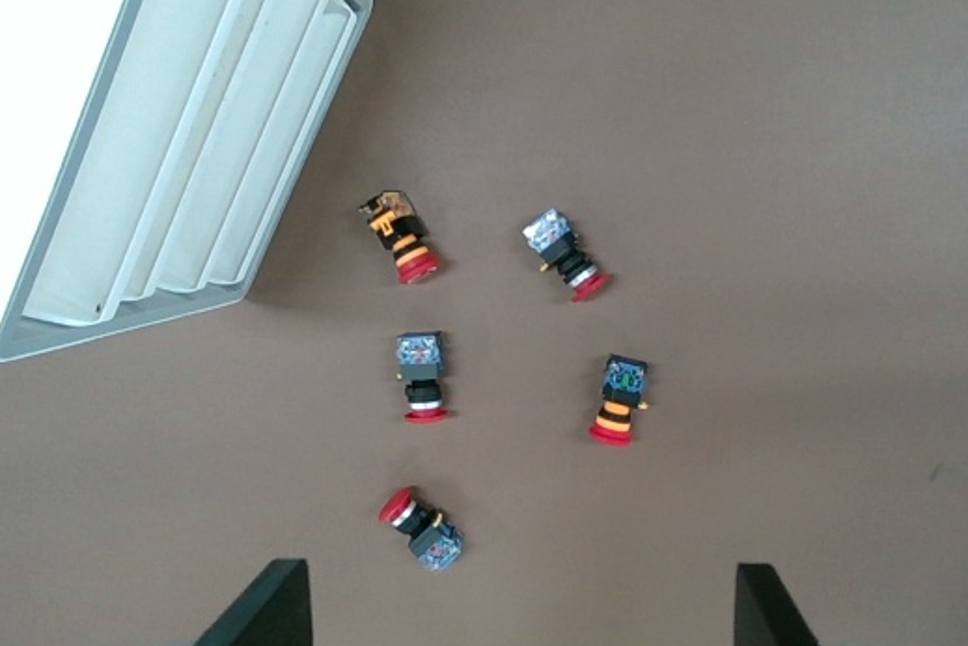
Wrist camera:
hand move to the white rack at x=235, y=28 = 195 mm left; 223 mm up; 299 mm forward
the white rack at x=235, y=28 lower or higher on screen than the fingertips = higher
